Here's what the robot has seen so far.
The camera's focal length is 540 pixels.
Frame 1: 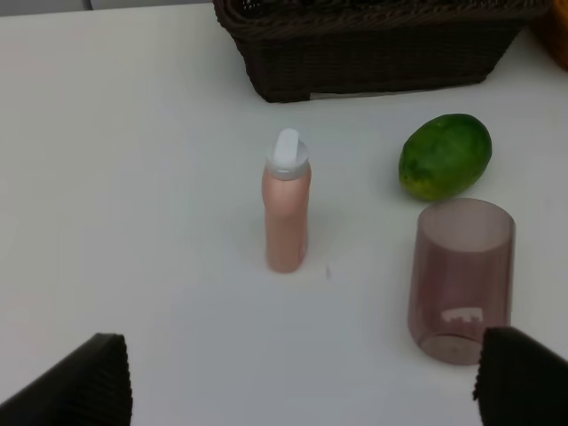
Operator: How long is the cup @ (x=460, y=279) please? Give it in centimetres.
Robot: 11.0
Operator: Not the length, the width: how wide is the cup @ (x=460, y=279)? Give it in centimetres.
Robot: 6.1
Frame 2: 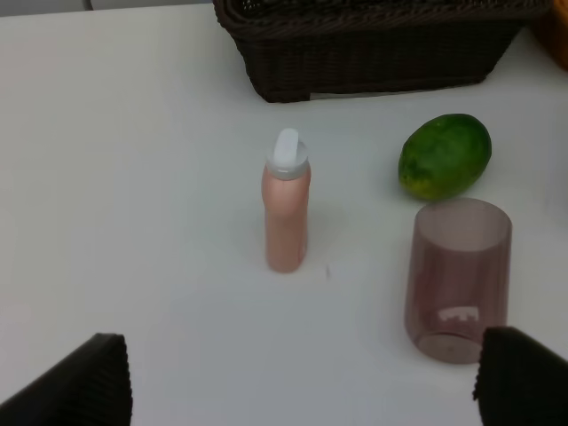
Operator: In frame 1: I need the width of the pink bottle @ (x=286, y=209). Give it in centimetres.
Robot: 3.0
